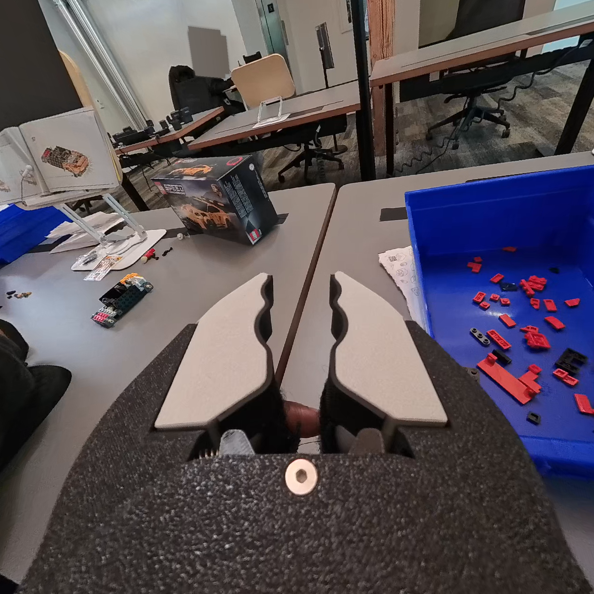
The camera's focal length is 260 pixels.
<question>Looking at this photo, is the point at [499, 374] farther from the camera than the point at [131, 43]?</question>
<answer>No.</answer>
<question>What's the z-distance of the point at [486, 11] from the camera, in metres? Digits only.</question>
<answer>2.00</answer>
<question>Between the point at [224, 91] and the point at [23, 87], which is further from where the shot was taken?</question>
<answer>point at [224, 91]</answer>
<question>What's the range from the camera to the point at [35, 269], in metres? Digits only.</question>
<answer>0.77</answer>
